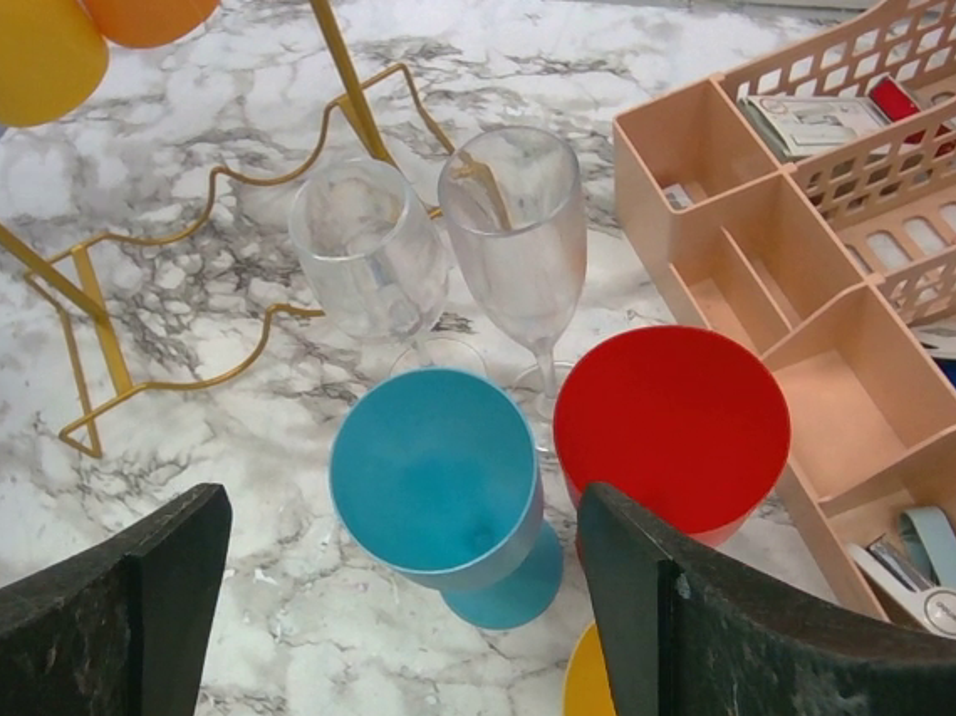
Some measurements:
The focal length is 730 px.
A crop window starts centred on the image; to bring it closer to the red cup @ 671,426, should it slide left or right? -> right
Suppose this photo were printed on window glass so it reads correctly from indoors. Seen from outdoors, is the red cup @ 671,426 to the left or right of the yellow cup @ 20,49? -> left
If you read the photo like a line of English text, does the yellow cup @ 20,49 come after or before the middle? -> before
